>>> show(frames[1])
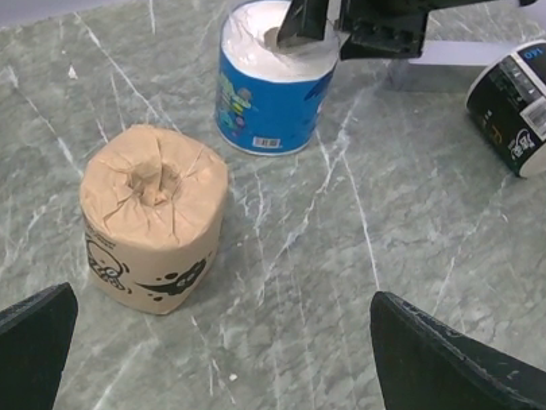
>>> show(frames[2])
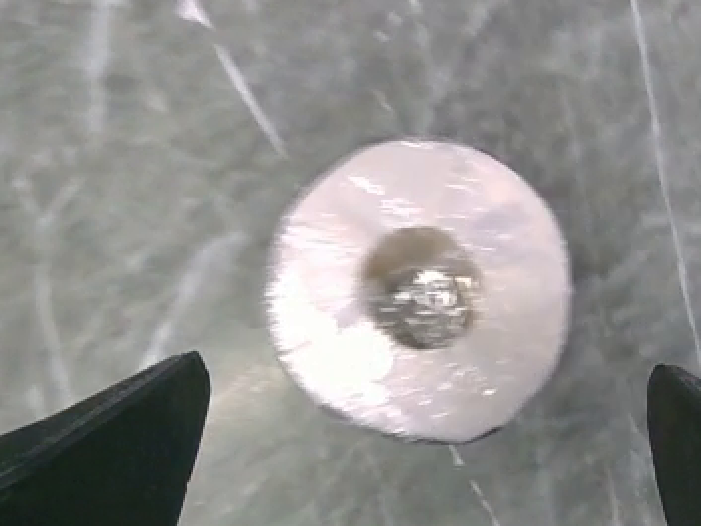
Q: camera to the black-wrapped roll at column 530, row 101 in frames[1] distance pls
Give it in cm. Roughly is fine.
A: Around 54 cm
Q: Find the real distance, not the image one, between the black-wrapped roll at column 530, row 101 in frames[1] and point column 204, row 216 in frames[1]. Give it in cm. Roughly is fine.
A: Around 36 cm
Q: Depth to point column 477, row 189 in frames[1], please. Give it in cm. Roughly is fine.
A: Around 57 cm
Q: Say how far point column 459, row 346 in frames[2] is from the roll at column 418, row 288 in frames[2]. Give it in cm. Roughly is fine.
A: Around 2 cm
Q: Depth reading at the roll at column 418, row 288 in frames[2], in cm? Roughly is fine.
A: Around 25 cm
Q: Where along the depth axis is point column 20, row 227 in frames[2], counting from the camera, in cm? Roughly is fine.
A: Around 37 cm
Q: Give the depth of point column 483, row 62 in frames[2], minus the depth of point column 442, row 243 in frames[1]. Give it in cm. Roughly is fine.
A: -16 cm
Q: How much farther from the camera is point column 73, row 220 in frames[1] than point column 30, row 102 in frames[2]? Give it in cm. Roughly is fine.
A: 9 cm
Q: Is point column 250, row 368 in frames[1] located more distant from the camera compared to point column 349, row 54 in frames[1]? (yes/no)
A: No
